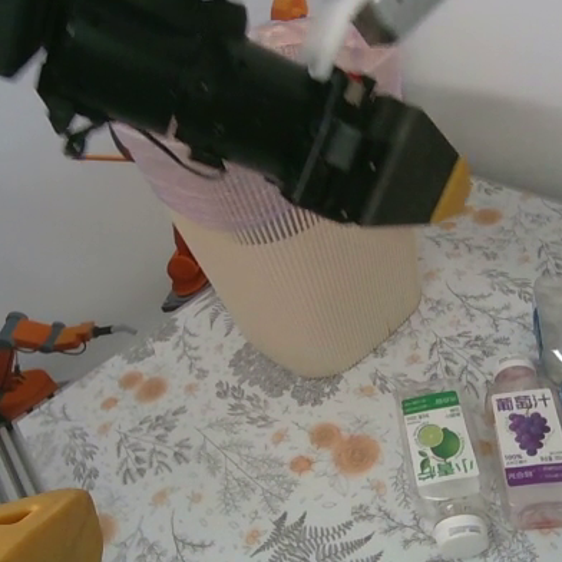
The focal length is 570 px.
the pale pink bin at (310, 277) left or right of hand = left
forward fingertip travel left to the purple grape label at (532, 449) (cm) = 30
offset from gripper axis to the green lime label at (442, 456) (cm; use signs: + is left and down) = -9, 25
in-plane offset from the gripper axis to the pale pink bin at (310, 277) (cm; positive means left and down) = 3, 14
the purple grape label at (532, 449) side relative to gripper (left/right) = right
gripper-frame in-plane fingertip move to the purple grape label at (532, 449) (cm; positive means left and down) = -16, 24
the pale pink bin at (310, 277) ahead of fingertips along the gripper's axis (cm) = 42
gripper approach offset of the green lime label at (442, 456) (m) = 0.31
